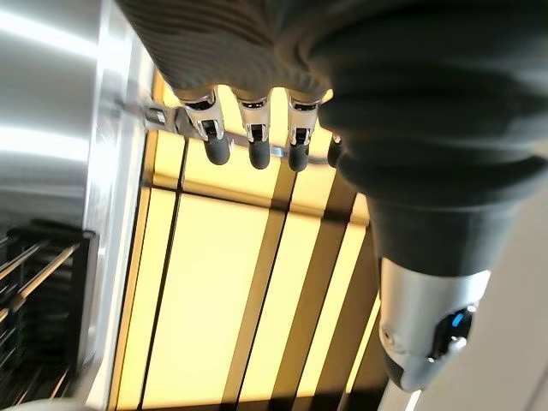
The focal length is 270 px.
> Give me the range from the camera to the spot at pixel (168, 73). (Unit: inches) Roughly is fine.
4
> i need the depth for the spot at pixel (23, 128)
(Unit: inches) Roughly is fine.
12
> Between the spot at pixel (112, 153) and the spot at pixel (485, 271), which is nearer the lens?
spot at pixel (485, 271)
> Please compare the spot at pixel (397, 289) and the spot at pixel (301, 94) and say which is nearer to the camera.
spot at pixel (397, 289)
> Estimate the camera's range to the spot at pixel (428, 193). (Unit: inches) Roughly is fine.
2
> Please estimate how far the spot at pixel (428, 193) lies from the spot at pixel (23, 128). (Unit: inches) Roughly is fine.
16
